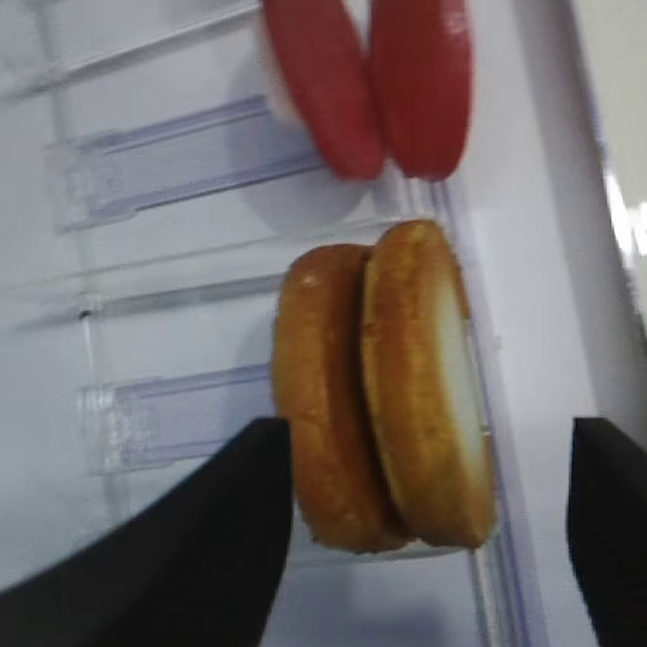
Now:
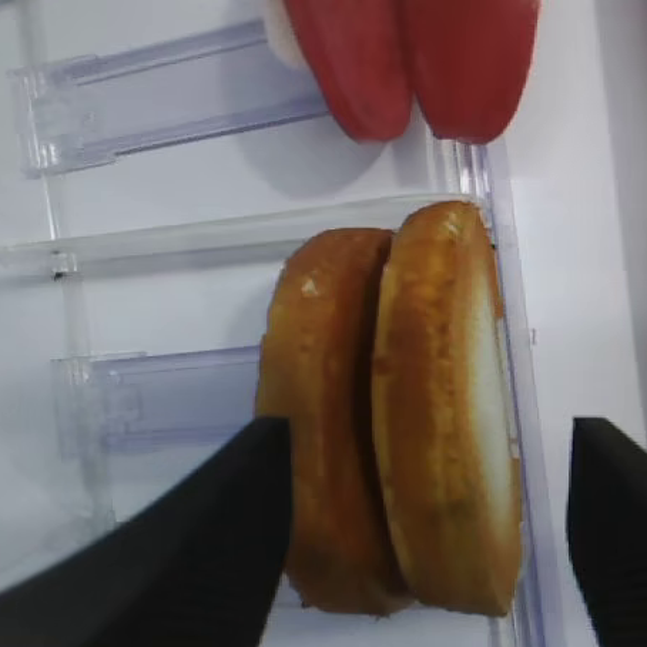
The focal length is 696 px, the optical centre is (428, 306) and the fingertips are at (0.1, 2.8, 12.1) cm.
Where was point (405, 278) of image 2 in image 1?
[383, 268]
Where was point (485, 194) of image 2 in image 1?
[449, 221]
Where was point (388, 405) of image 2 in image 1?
[375, 358]
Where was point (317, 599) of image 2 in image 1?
[324, 531]
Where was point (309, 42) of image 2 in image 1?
[300, 96]
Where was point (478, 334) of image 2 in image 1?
[442, 302]
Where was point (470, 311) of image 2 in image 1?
[436, 291]
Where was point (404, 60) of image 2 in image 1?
[376, 120]
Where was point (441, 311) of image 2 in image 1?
[412, 287]
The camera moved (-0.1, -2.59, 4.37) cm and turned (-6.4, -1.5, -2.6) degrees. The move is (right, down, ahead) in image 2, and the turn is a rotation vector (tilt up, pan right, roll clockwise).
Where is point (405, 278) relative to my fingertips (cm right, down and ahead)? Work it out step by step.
In image 1: (383, 268)
Lens distortion: small
Without the rotation = (383, 268) rotated by (6.4, 1.5, 2.6) degrees = (404, 188)
Shift in y = 188 − 278 = -90 px
Pixels from centre = 188 − 306 = -118 px
Depth = (focal length × move down − pixels from centre × move ahead) ÷ shift = (696 × (-2.59) − (-118) × 4.37) ÷ (-90) = (-1802.64 − (-515.66)) ÷ (-90) = -1286.98 ÷ (-90) = 14.3 cm
Right of the camera = (x − centre x) × depth ÷ focal length = (405 − 428) × 14.3 ÷ 696 = -0.5 cm
Down from the camera = (y − centre y) × depth ÷ focal length = (278 − 306) × 14.3 ÷ 696 = -0.6 cm
From the fingertips = (right, down, depth) − fingertips = (-0.5, -0.6, 14.3) − (0.1, 2.8, 12.1) = (-0.6, -3.4, 2.2) cm
If I closed now, would that point be between the fingertips? no
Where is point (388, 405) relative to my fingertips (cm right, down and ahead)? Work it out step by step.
In image 1: (375, 358)
Lens distortion: small
Without the rotation = (375, 358) rotated by (6.4, 1.5, 2.6) degrees = (393, 278)
Shift in y = 278 − 405 = -127 px
Pixels from centre = 278 − 306 = -28 px
Depth = (focal length × move down − pixels from centre × move ahead) ÷ shift = (696 × (-2.59) − (-28) × 4.37) ÷ (-127) = (-1802.64 − (-122.36)) ÷ (-127) = -1680.28 ÷ (-127) = 13.2 cm
Right of the camera = (x − centre x) × depth ÷ focal length = (388 − 428) × 13.2 ÷ 696 = -0.8 cm
Down from the camera = (y − centre y) × depth ÷ focal length = (405 − 306) × 13.2 ÷ 696 = 1.9 cm
From the fingertips = (right, down, depth) − fingertips = (-0.8, 1.9, 13.2) − (0.1, 2.8, 12.1) = (-0.9, -0.9, 1.1) cm
If I closed now, would that point be between the fingertips? maybe
